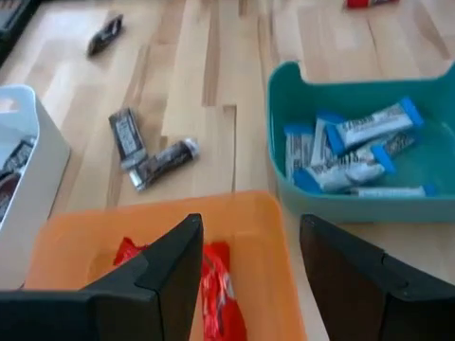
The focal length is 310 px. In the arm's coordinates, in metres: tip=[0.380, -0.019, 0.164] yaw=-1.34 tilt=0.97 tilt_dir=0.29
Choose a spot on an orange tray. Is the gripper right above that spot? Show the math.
Orange tray: at (80, 238)
Spot straight below the gripper: (257, 317)
Error right in the image ~ -0.141 m
Error up in the image ~ 0.055 m
Image right, in the arm's axes = (cos(yaw), sin(yaw)) = (cos(-1.34), sin(-1.34)) = (0.229, -0.973)
Image up, in the arm's axes = (-sin(yaw), cos(yaw)) = (0.973, 0.229)
Move = error right * image right + error up * image up = -0.141 * (0.229, -0.973) + 0.055 * (0.973, 0.229) = (0.021, 0.150) m
New position = tip + move = (0.380, -0.019) + (0.021, 0.150) = (0.401, 0.131) m
Length of the move = sqrt(0.021**2 + 0.150**2) = 0.151 m
Lined up (within 0.02 m)? 0.151 >= 0.02, so no
